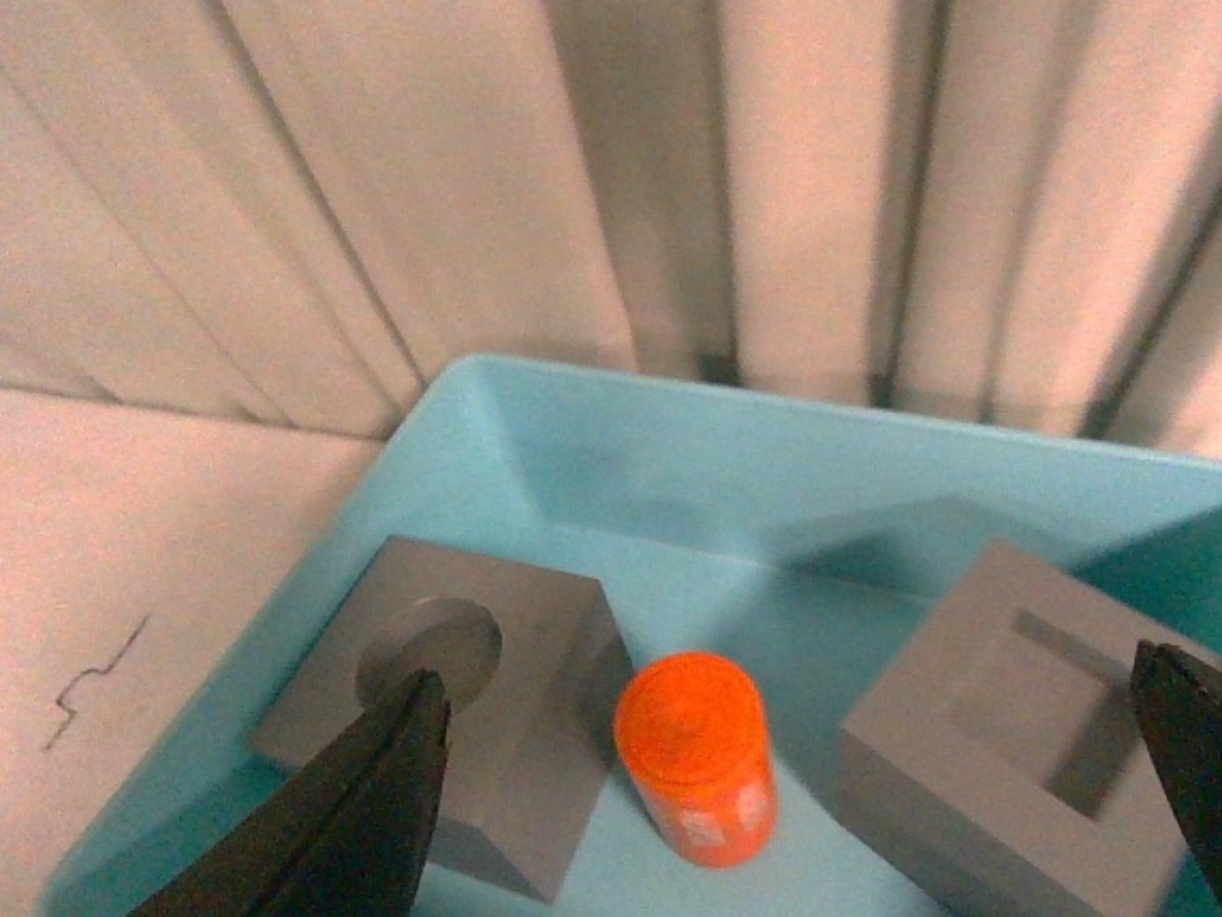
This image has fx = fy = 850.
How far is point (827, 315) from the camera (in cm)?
31.7
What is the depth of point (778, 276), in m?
0.300
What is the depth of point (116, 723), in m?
0.385
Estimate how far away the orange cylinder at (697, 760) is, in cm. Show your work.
Real size ≈ 4.1 cm
Opposite edges: (631, 774), (767, 747)
Size in pixels = sqrt((767 - 631)^2 + (774 - 747)^2) = 139 px
Depth = focal length * real size / size in pixels = 850 * 4.1 / 139 = 25.1 cm
